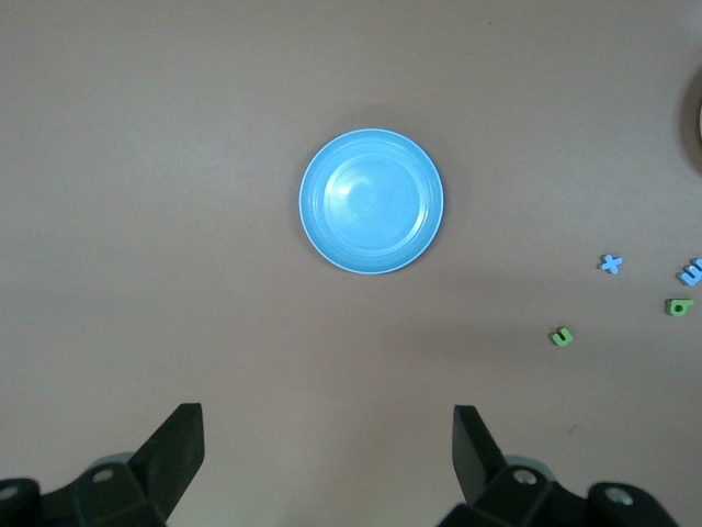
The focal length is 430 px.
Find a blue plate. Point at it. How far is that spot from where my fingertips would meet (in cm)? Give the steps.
Where the fingertips would meet: pixel (327, 429), depth ≈ 16.4 cm
Blue plate: pixel (372, 200), depth ≈ 60.8 cm
Ahead = object depth - fingertip depth = 60.8 - 16.4 = 44.4 cm
Right of the fingertips ≈ 3.6 cm
Down from the fingertips ≈ -15.9 cm
Straight-line distance = √(ahead² + right² + down²) = √(44.4² + 3.6² + (-15.9)²) = 47.3 cm
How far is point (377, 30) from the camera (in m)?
0.583
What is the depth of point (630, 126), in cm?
58.7
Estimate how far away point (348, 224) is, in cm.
61.3
